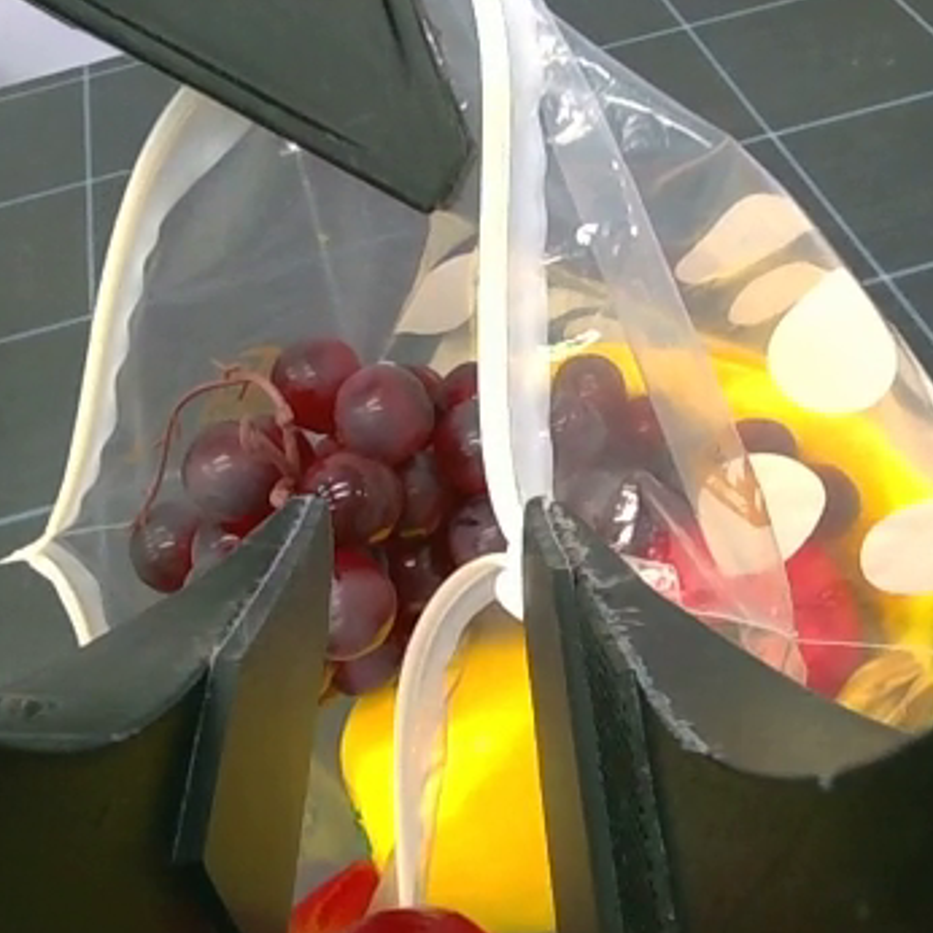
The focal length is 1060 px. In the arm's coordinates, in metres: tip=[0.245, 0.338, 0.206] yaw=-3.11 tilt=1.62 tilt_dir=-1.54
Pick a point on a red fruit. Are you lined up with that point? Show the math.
Red fruit: pixel (314, 368)
Spot straight below the gripper: (478, 801)
Error right in the picture ≈ -0.027 m
Error up in the picture ≈ 0.064 m
Picture right, in the arm's axes = (cos(yaw), sin(yaw)) = (cos(-3.11), sin(-3.11)) = (-1.000, -0.032)
Picture up, in the arm's axes = (-sin(yaw), cos(yaw)) = (0.032, -1.000)
Move = error right × picture right + error up × picture up = -0.027 × (-1.000, -0.032) + 0.064 × (0.032, -1.000) = (0.029, -0.063) m
New position = tip + move = (0.245, 0.338) + (0.029, -0.063) = (0.274, 0.275) m
Length of the move = √(0.029² + (-0.063)²) = 0.069 m
Lined up (within 0.02 m)? 0.069 ≥ 0.02, so no
